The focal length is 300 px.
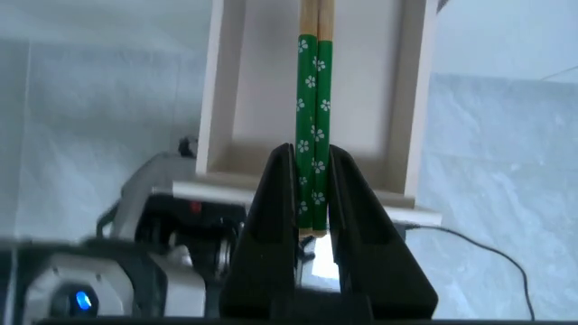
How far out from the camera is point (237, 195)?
45.2 cm

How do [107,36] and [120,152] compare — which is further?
[120,152]

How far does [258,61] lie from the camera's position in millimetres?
630

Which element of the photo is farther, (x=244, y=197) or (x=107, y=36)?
(x=107, y=36)

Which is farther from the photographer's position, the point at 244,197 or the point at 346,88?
the point at 346,88

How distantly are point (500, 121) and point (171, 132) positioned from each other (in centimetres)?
110.6

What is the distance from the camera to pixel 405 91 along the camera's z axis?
1.739 feet

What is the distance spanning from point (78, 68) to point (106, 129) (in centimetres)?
24.2

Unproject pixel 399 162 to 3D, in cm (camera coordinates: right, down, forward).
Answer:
(19.4, 0.0, 51.3)

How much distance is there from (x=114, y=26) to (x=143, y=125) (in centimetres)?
41.8

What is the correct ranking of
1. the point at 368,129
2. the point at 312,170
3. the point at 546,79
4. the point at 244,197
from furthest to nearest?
the point at 546,79 → the point at 368,129 → the point at 244,197 → the point at 312,170

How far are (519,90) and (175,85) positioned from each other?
1143mm

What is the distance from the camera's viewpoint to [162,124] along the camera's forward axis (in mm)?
1034

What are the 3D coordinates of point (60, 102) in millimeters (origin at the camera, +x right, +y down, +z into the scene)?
(-829, -219, 1071)

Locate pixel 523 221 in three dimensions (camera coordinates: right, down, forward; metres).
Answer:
(0.772, 0.195, 0.961)

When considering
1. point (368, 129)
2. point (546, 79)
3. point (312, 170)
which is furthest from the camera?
point (546, 79)

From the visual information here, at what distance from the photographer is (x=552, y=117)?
94.6 cm

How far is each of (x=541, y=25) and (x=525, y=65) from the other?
28.6 centimetres

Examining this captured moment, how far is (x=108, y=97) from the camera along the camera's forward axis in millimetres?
1051

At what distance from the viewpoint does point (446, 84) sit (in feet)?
3.163

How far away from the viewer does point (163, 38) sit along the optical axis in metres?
0.743

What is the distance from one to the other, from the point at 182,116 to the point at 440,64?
2.706ft

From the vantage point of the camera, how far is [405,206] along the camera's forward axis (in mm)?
464
